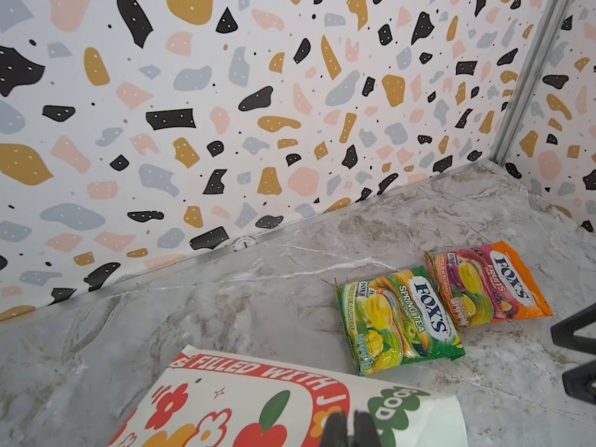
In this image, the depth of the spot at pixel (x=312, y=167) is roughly 59.6 cm.
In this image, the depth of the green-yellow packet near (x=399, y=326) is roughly 42.8 cm.
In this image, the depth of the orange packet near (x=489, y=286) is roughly 46.4 cm.
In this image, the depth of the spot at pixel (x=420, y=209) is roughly 63.4 cm.
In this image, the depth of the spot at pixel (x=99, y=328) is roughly 48.9 cm.
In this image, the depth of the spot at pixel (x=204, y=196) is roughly 54.6 cm.
